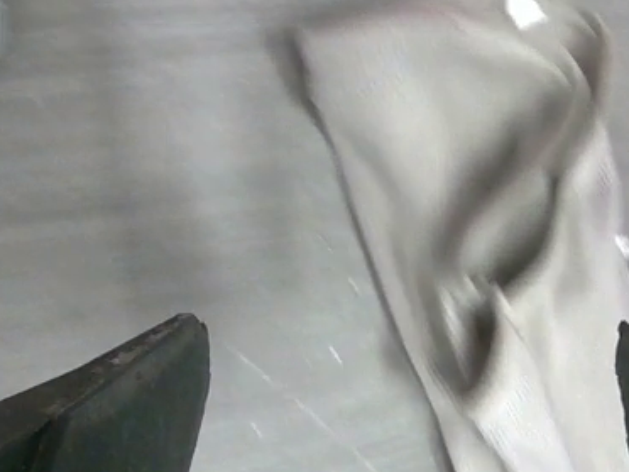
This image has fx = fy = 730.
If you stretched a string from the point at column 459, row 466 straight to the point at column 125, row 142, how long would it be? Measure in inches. My estimate is 5.9 inches.
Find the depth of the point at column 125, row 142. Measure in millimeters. Looks like 207 millimeters.
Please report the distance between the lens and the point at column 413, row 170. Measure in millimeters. Looks like 232 millimeters.
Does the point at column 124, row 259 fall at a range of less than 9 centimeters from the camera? no
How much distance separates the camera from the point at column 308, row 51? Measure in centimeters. 21.8 centimeters or so.
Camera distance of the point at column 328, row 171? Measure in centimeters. About 22.4 centimeters from the camera.
